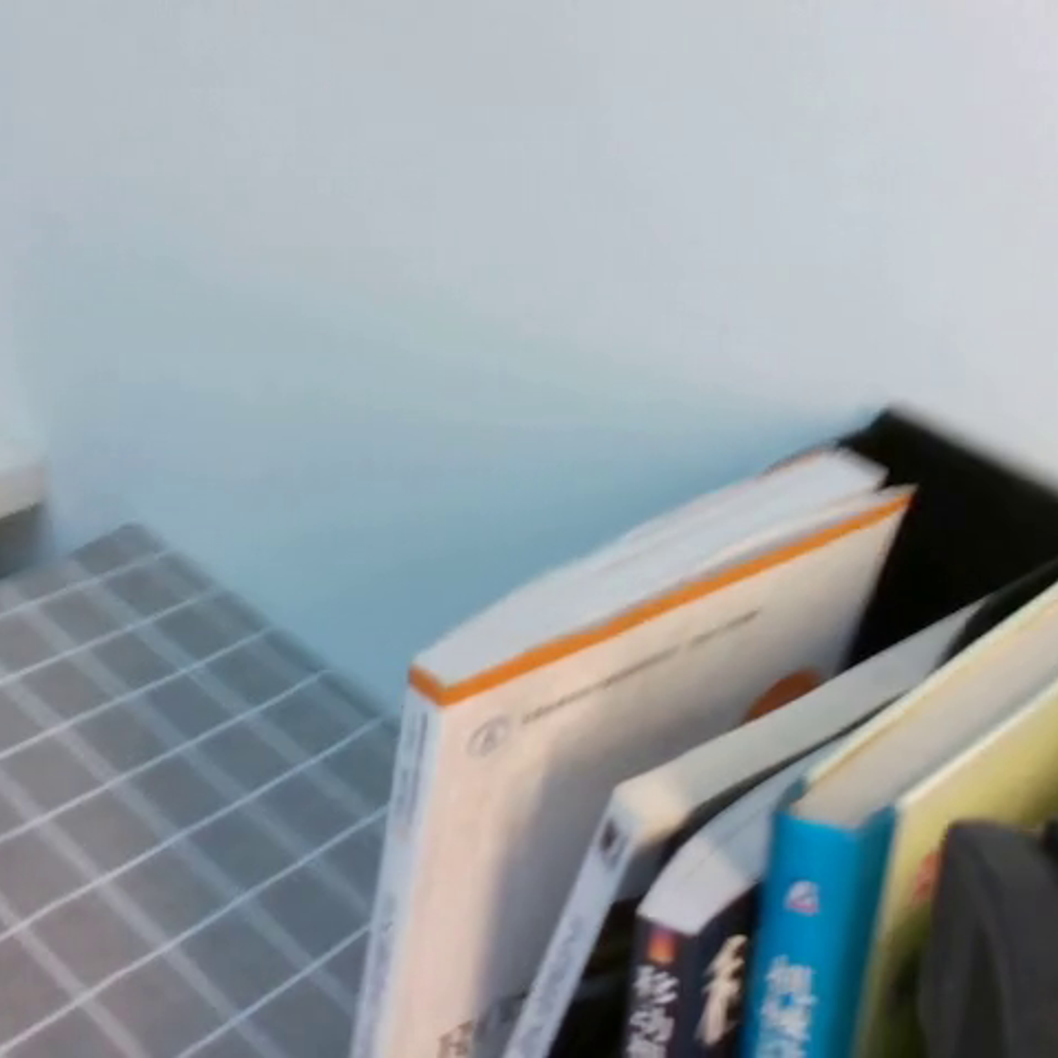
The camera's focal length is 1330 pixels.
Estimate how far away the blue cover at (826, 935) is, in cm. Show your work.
True size ≈ 2.5 cm
Opposite edges: (761, 923), (869, 944)
Size in pixels = sqrt((869 - 761)^2 + (944 - 923)^2) = 110 px
Distance from the camera = focal length * true size / size in pixels = 1330 * 2.5 / 110 = 30.2 cm
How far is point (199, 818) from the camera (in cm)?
63.6
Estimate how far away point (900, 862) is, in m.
0.300
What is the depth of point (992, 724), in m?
0.322
